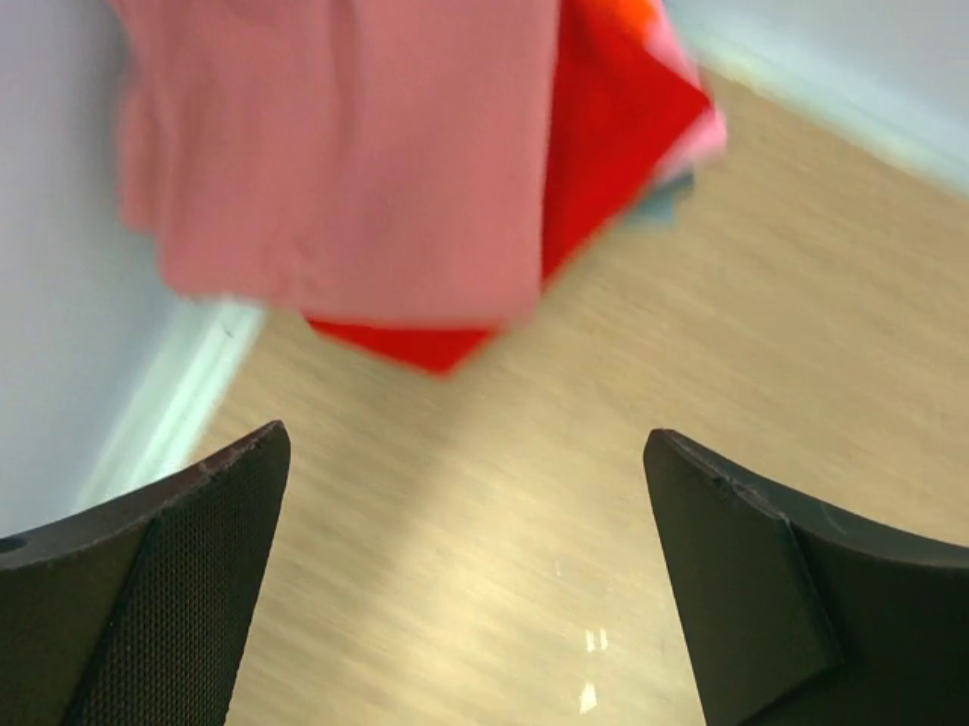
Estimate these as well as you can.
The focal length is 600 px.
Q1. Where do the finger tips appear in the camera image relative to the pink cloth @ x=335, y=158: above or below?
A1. below

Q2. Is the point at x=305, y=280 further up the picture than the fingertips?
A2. yes

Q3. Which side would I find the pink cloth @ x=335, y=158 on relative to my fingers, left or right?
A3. left

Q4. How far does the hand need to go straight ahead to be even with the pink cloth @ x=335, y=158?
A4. around 20.4 centimetres

